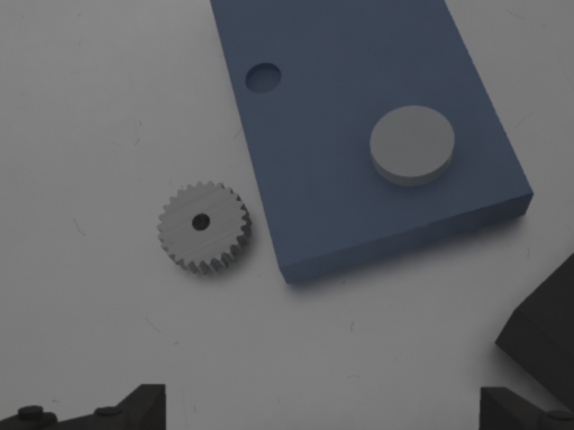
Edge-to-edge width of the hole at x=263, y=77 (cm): 1.7
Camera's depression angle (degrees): 62
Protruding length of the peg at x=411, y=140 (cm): 0.8
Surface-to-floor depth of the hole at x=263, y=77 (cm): 0.4
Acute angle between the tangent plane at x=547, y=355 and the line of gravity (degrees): 0
